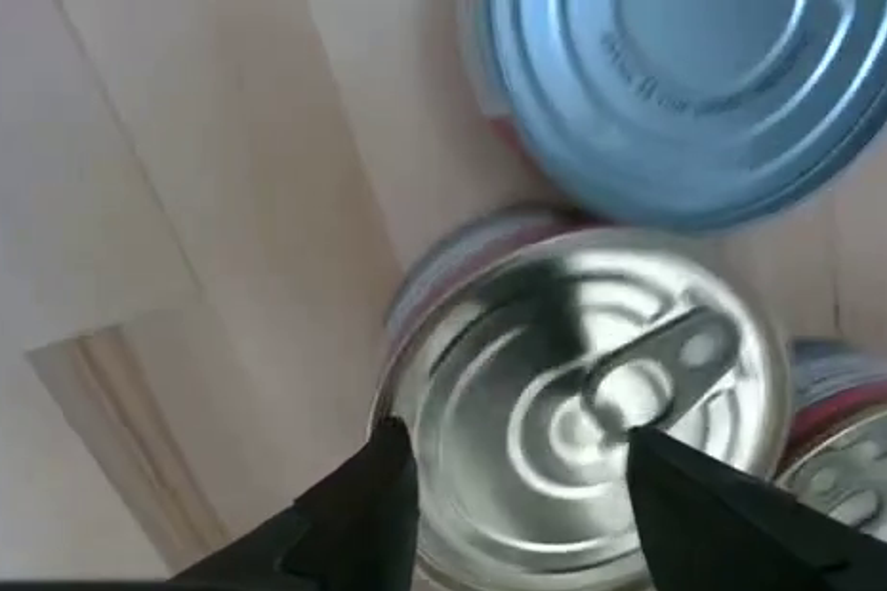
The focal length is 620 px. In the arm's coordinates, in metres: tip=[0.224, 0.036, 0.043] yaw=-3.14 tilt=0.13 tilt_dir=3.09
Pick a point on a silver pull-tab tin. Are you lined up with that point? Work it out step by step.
Silver pull-tab tin: at (584, 420)
Spot straight below the gripper: (510, 421)
Offset right in the image ~ 0.015 m
Offset up in the image ~ 0.000 m
Image right, in the arm's axes = (cos(yaw), sin(yaw)) = (cos(-3.14), sin(-3.14)) = (-1.000, -0.002)
Image up, in the arm's axes = (-sin(yaw), cos(yaw)) = (0.002, -1.000)
Move = offset right * image right + offset up * image up = 0.015 * (-1.000, -0.002) + 0.000 * (0.002, -1.000) = (-0.015, 0.000) m
New position = tip + move = (0.224, 0.036) + (-0.015, 0.000) = (0.209, 0.036) m
Length of the move = sqrt((-0.015)**2 + 0.000**2) = 0.015 m
Lined up (within 0.02 m)? 0.015 < 0.02, so yes
